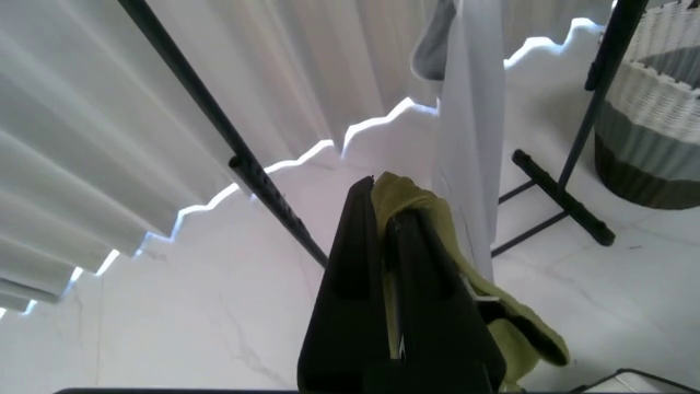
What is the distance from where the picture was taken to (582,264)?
1.023m

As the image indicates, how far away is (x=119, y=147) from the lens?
1167 millimetres

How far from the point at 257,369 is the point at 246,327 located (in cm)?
14.3

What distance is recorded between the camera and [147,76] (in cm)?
102.4

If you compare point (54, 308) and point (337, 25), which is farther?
point (54, 308)

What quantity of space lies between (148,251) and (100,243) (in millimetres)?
175

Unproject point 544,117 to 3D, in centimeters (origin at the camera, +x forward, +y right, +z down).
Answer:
(132.3, 72.8, -30.3)

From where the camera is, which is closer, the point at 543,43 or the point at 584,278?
the point at 584,278

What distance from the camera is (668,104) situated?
0.767 meters

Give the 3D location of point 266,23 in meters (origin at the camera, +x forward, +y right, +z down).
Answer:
(1.060, -0.248, -0.525)

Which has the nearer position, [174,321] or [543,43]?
[174,321]

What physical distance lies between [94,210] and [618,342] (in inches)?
66.42

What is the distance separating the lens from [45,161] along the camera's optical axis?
1068mm

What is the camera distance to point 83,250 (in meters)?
1.394

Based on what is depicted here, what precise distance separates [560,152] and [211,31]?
1.189 m

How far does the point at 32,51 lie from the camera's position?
0.870m

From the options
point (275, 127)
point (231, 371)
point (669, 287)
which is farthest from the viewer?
point (275, 127)

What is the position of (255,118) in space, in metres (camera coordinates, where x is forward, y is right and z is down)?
(1.300, -0.342, -0.292)

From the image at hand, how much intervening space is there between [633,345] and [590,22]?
131.3 centimetres

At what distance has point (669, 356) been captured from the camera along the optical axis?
861 millimetres

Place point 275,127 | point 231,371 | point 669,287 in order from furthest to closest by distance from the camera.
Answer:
point 275,127, point 231,371, point 669,287

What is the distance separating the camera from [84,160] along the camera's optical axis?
113.9cm

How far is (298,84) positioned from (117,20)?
55.4 cm
